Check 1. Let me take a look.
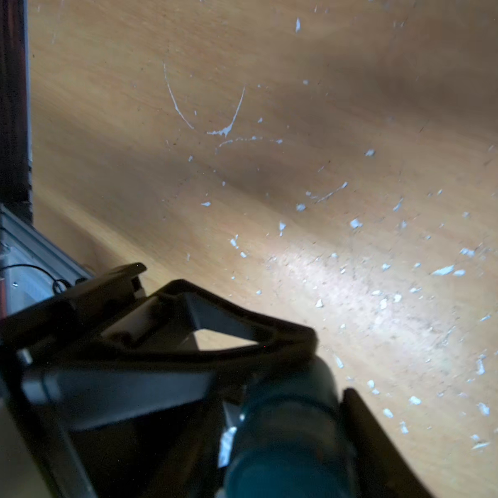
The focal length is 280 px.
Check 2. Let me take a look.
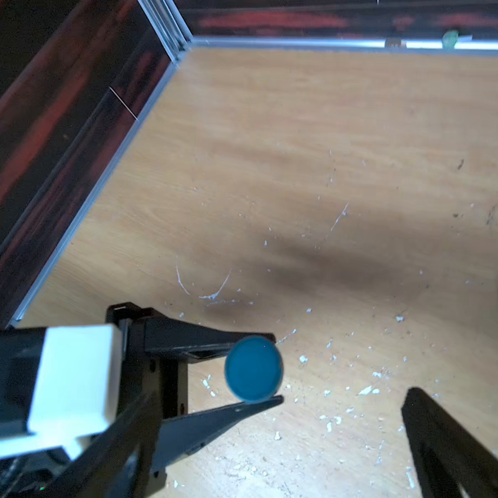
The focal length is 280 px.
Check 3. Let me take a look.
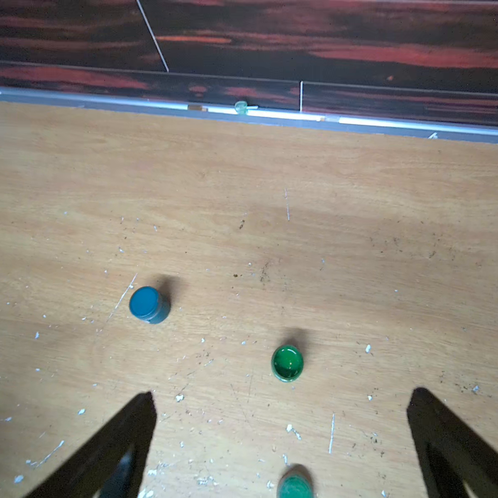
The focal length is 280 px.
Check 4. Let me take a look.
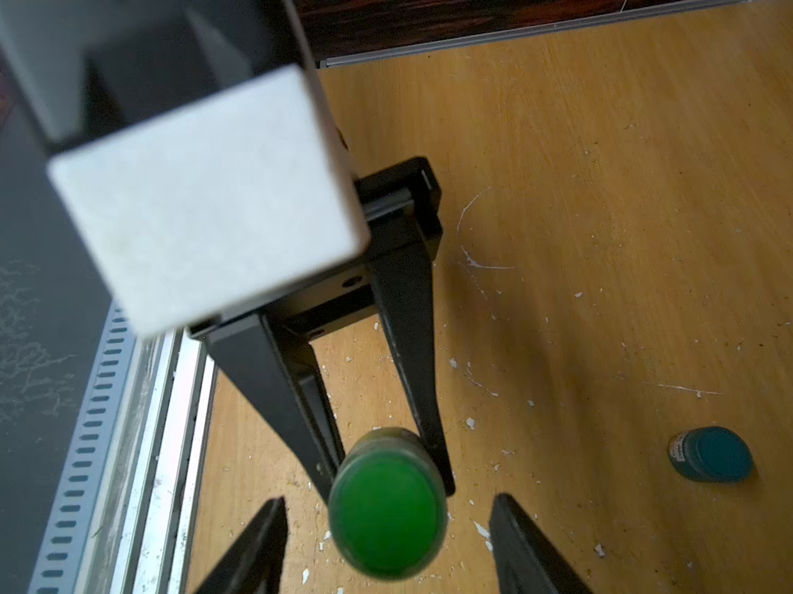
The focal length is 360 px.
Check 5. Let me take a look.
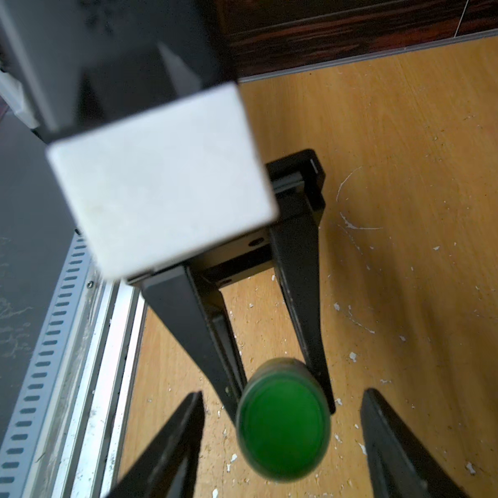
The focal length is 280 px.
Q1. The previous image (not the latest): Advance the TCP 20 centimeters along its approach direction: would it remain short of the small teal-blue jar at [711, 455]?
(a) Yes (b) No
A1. b

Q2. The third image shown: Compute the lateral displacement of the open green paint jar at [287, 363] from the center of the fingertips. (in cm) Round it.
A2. right: 1 centimeter

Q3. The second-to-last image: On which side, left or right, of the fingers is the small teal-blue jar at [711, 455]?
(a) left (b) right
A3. b

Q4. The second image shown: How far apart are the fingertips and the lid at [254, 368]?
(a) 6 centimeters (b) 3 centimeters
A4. a

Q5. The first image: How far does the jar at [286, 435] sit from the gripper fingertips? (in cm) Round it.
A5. 3 centimeters

